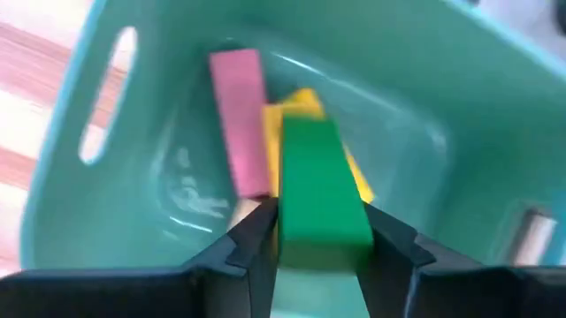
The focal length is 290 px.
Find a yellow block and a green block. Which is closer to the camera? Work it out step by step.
Yellow block: at (302, 104), depth ~ 14.9 cm
Green block: at (325, 229), depth ~ 7.8 cm
Comparison: 7.8 < 14.9
Answer: green block
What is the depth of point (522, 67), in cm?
11.6
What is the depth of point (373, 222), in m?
0.083
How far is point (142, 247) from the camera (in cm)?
15.1
